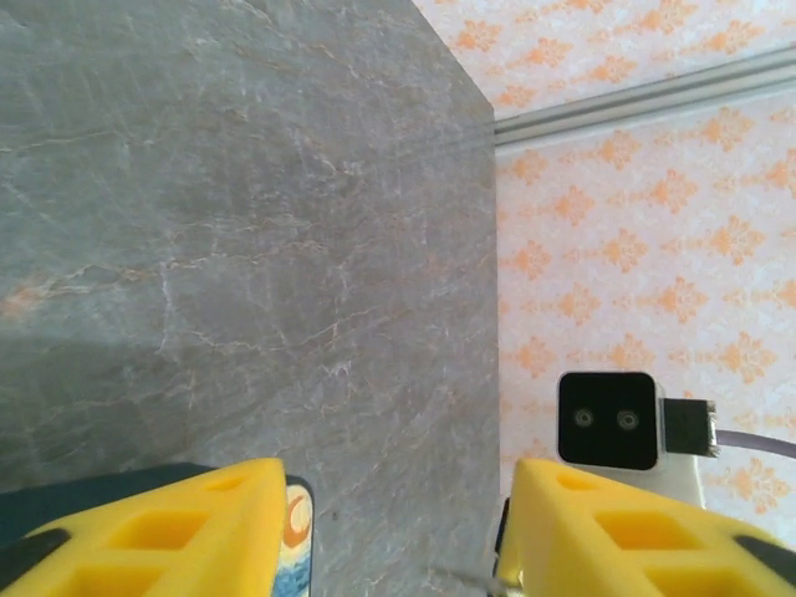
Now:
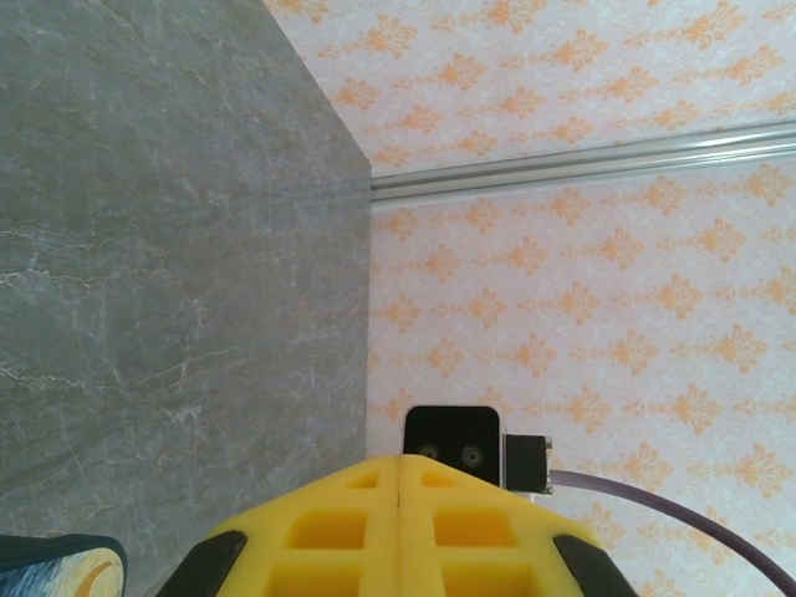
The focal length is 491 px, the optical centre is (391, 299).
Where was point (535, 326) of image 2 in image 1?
[682, 268]
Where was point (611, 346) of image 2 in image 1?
[777, 287]
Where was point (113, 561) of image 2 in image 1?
[304, 495]
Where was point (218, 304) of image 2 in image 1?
[359, 267]
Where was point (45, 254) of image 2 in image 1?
[222, 239]
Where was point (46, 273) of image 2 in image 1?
[224, 255]
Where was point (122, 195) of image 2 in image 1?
[274, 178]
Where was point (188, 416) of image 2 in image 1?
[341, 370]
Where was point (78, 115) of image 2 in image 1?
[234, 110]
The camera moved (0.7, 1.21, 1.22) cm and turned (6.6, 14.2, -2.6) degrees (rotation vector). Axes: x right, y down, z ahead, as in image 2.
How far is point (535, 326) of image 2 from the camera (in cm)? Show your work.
Match in image 1: (682, 268)
Lens distortion: small
With the camera's turn undone = (682, 268) rotated by (-6.6, -14.2, 2.6) degrees = (536, 334)
Shift in y = 334 − 326 = 8 px, too small to triangulate
Depth ≈ 67.2 cm
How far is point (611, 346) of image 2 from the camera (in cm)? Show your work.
Match in image 1: (777, 287)
Lens distortion: small
With the camera's turn undone = (777, 287) rotated by (-6.6, -14.2, 2.6) degrees = (610, 354)
Shift in y = 354 − 346 = 8 px, too small to triangulate
Depth ≈ 63.8 cm
